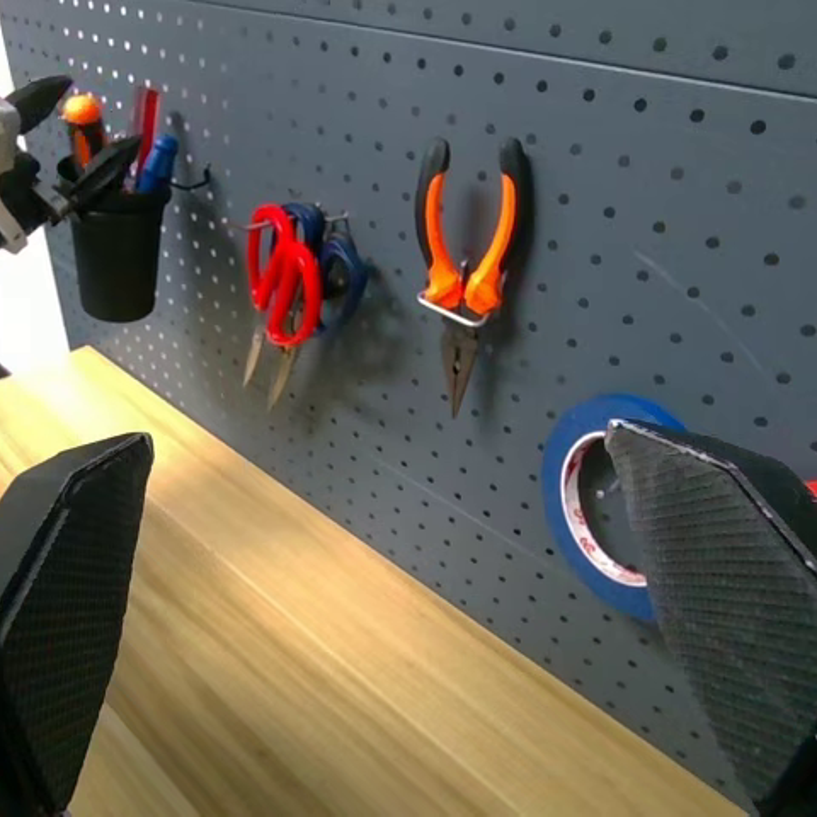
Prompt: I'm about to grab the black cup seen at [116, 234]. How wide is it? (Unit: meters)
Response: Somewhere near 0.061 m.

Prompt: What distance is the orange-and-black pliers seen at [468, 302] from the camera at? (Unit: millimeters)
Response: Looks like 371 mm.

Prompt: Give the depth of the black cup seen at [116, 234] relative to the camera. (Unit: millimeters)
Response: Maybe 489 mm.

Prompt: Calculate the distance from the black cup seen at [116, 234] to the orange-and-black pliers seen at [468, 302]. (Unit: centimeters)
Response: Close to 26.9 cm.

